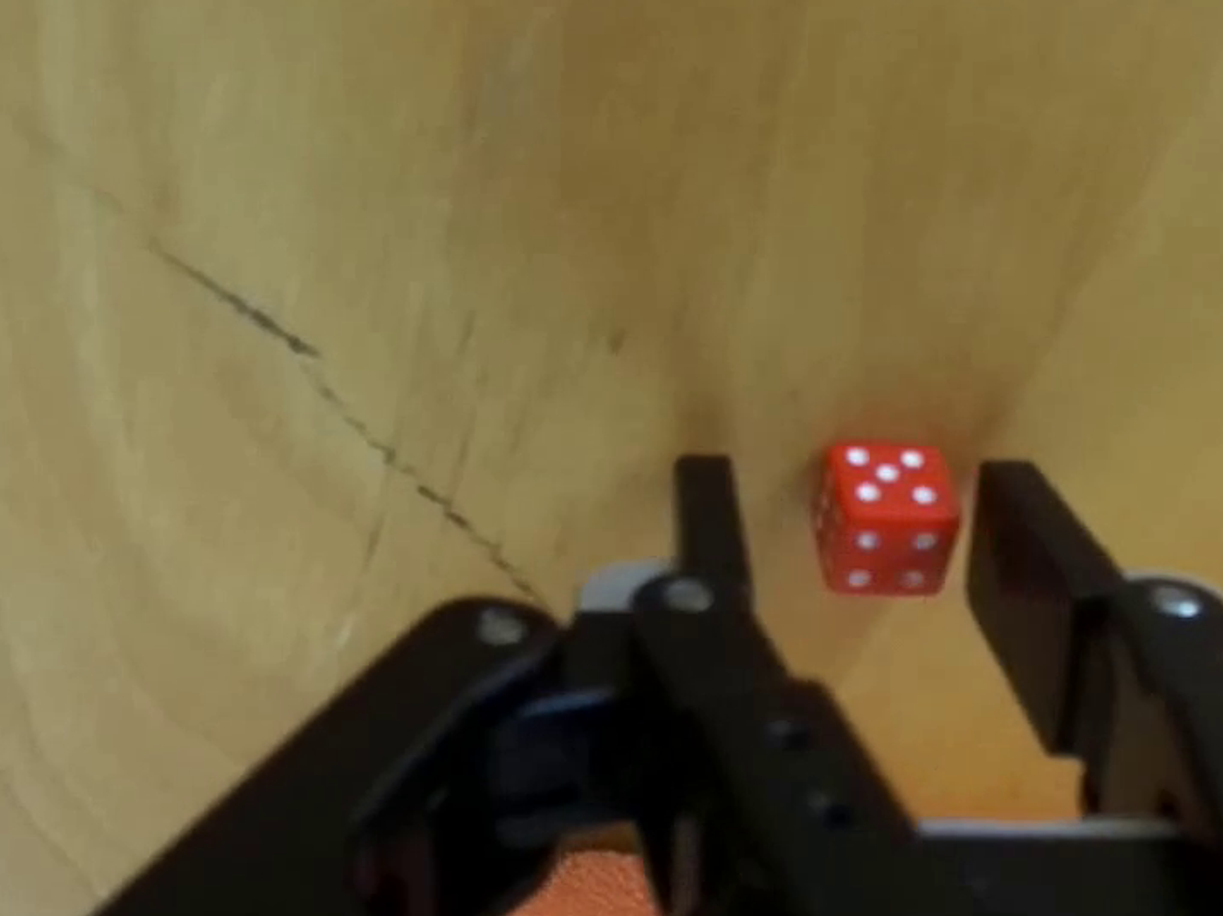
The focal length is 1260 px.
How about the red die, does it exceed 0.05 m across? Write 1 for yes and 0 for no.
Answer: 0
What depth would a depth sensor at the camera report for the red die? Measure in m.
Answer: 0.163 m
